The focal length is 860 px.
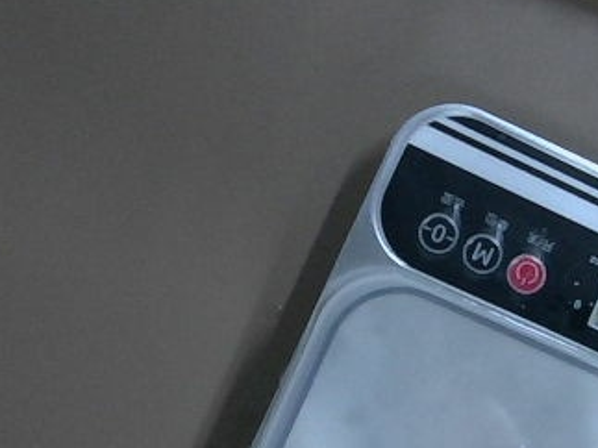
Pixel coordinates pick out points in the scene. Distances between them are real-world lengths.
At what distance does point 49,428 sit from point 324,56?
0.468 feet

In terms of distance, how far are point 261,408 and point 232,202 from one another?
0.213 feet

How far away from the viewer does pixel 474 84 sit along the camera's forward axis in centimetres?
27.2

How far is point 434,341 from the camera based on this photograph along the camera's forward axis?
0.234 meters

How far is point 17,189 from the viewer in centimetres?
27.2

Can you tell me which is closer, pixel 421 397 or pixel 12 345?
pixel 421 397

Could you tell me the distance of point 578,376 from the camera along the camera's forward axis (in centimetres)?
23.3

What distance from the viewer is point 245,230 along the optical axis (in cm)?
27.1

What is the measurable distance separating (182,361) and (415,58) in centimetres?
12.0

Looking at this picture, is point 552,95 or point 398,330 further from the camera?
point 552,95

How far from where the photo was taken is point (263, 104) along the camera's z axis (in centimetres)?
27.2

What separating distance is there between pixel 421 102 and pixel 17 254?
132 millimetres

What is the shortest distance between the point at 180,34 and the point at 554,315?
14.3 cm

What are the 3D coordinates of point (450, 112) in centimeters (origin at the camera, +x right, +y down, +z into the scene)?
(4.5, -3.3, 25.1)

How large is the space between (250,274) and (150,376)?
1.72 inches

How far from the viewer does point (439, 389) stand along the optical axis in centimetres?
23.3

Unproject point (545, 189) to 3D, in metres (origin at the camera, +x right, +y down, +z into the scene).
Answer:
(0.073, -0.010, 0.250)

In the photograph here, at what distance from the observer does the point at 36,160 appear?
272mm

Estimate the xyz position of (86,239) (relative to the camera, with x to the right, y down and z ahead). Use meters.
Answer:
(-0.065, 0.005, 0.271)

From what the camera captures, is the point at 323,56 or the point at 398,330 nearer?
the point at 398,330

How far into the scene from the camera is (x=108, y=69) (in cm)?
27.3
